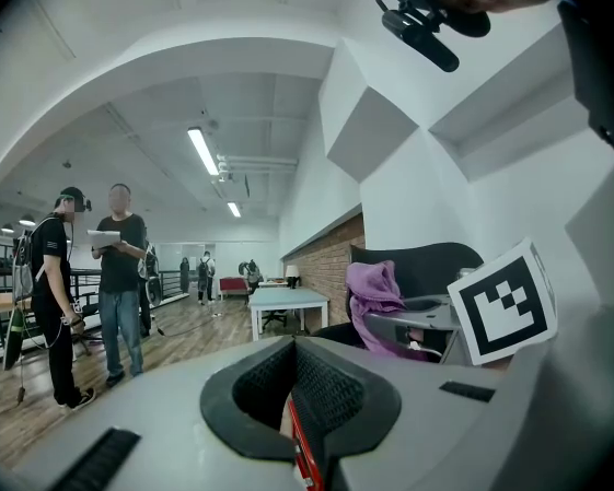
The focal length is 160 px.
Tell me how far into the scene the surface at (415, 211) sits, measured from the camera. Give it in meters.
0.490 m.
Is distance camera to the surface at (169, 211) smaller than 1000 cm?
Yes.
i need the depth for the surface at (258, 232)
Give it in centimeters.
495.3 cm.
